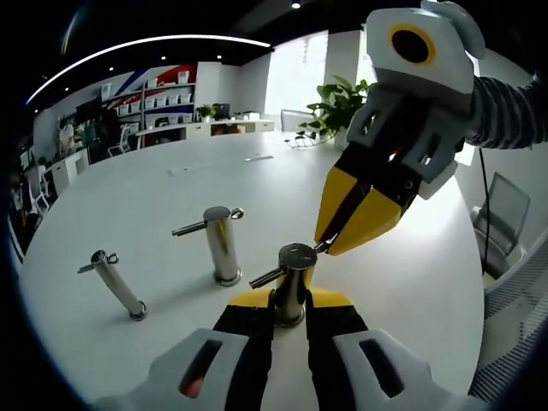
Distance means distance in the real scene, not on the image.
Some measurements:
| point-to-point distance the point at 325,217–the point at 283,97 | 165 inches |
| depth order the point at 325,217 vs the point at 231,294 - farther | the point at 231,294 |
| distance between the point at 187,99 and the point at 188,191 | 204 inches |
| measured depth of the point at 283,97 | 137 inches |
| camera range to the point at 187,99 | 147 inches |
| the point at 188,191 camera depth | 11 inches |
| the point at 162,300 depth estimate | 4 inches |
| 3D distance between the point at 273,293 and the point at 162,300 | 4 inches |
